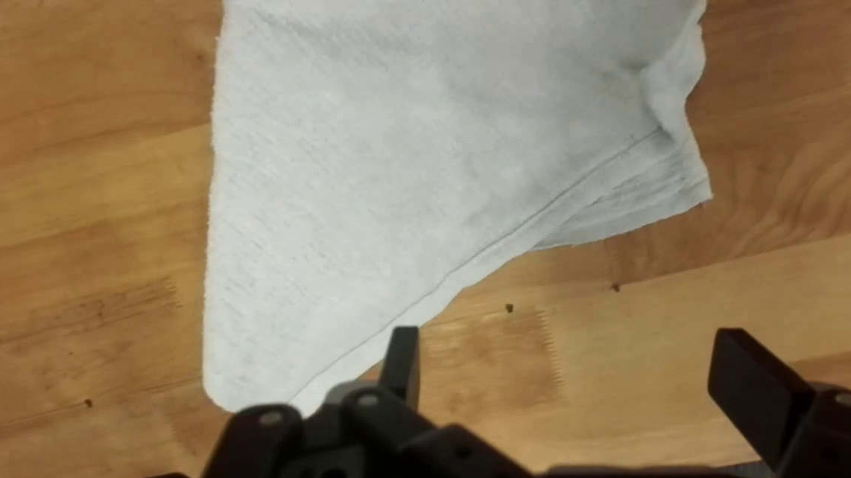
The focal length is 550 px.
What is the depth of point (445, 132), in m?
0.299
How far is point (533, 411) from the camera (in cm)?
36.7
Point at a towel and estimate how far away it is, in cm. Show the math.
Location: (417, 171)
Opposite edges: (209, 207), (691, 207)
Size in pixels = 691 − 209 = 482 px
True size ≈ 27.1 cm
Depth = focal length × true size ÷ size in pixels = 550 × 27.1 ÷ 482 = 30.9 cm
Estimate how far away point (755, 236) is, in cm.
31.9
